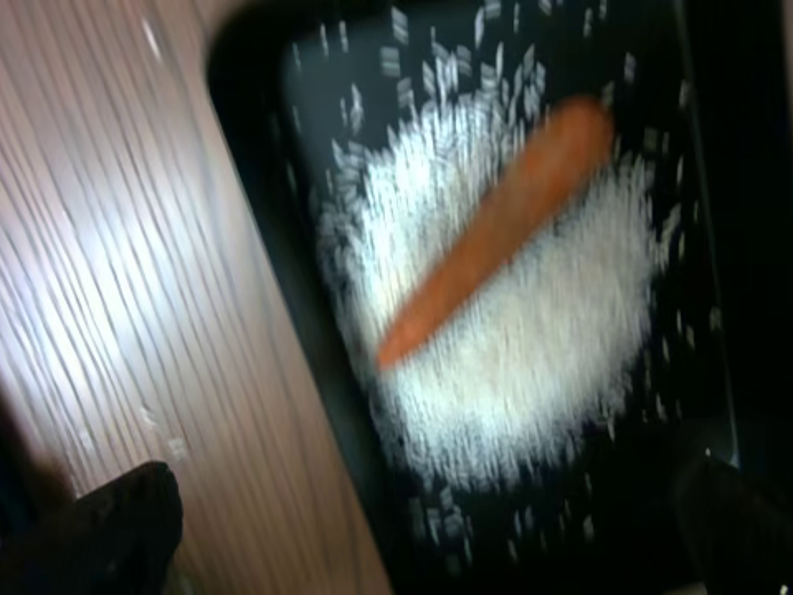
From where this photo was taken, how far away is the black tray at 273,101?
A: 0.201m B: 0.099m
Answer: A
Along the line the hand is pointing, how far ahead of the fingertips does the carrot at 565,151 lie?
A: 0.256m B: 0.523m C: 1.070m D: 0.125m
Answer: D
how far sideways is the carrot at 565,151 from the tool tip
A: 0.051m to the right B: 0.051m to the left
Answer: A
The black tray at 273,101, left of the hand or right of it?
A: right B: left
Answer: B
